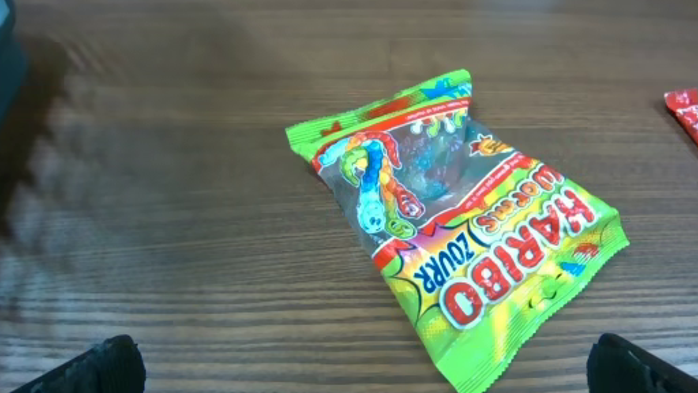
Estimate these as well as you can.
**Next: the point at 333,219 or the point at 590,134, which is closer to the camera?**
The point at 333,219.

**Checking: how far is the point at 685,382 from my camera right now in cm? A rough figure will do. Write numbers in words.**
Seven centimetres.

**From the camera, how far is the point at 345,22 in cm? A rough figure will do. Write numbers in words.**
Thirty-nine centimetres.

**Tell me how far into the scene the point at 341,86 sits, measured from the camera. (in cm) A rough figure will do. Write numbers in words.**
Thirty-four centimetres.

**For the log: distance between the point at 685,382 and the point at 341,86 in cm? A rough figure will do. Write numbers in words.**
Thirty centimetres.

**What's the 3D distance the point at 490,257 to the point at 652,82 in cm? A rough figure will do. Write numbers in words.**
Twenty-seven centimetres.

